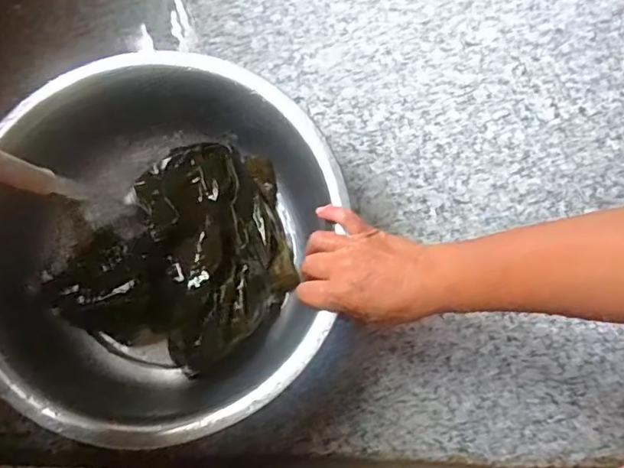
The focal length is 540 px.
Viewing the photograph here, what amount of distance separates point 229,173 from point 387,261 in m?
0.21

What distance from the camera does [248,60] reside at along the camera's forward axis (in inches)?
25.11

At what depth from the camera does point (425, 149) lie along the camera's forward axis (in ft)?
1.99

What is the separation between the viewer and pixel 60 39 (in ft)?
2.06

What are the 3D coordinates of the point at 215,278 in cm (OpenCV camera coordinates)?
(-8.9, 4.1, 49.8)

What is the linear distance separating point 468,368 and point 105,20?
0.57 metres

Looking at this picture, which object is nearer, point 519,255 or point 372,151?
point 519,255

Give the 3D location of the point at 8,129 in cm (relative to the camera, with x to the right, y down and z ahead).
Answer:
(-27.7, -9.5, 49.6)

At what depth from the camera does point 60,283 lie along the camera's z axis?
0.54 m

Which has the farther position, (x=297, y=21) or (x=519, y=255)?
(x=297, y=21)

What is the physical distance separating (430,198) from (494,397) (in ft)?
0.70

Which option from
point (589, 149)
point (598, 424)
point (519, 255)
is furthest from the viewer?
point (589, 149)

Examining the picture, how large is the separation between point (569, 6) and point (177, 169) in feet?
1.67

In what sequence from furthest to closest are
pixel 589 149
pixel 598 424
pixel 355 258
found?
pixel 589 149 → pixel 598 424 → pixel 355 258

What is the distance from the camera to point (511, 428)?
0.53m

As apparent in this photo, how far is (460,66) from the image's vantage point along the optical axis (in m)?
0.63

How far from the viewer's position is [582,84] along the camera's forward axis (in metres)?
0.63

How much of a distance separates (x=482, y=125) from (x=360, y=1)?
21.3 cm

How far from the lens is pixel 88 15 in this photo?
641 mm

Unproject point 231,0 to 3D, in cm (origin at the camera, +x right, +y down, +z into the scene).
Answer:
(-9.8, -28.5, 66.2)

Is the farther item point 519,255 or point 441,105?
point 441,105

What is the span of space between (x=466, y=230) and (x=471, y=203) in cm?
3.1

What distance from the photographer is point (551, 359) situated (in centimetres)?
54.5
